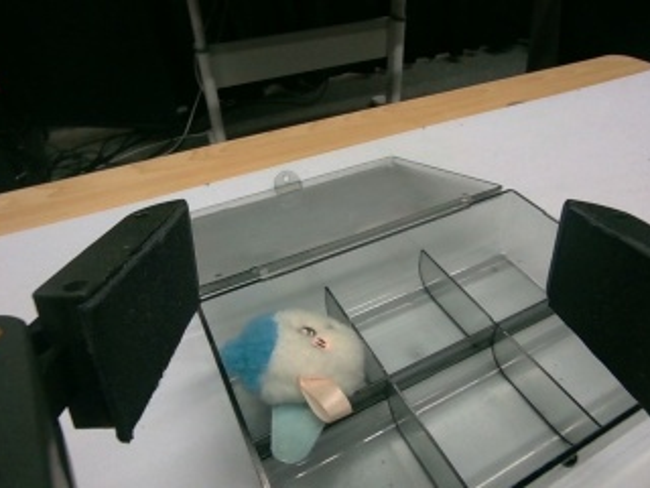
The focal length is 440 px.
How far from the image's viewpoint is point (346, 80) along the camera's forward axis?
238.9 cm

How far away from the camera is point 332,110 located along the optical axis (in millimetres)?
2107

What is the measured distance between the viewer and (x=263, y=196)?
0.330 meters

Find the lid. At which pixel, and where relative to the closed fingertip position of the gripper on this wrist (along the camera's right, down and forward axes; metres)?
(338, 208), offset (0.001, -0.020, 0.196)

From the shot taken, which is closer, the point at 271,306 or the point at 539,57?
the point at 271,306

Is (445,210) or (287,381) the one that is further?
(445,210)

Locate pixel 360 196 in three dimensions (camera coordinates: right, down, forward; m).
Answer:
(0.026, -0.034, 0.317)

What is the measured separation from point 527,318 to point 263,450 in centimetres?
13.7

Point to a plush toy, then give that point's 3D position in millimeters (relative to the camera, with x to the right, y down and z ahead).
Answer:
(303, 360), at (-8, 43, 165)

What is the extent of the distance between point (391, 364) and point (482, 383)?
4.3cm

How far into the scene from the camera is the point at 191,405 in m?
0.207

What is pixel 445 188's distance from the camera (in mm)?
277

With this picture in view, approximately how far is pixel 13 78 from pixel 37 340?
6.648 ft

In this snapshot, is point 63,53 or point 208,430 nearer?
point 208,430

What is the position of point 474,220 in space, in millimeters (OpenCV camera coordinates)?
(86, -14, 251)

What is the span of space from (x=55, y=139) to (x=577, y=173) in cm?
218.5

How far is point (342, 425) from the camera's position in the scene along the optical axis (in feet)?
0.611

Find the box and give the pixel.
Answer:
(439, 336)

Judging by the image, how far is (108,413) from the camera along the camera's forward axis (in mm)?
70

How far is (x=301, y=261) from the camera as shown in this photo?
0.698 ft
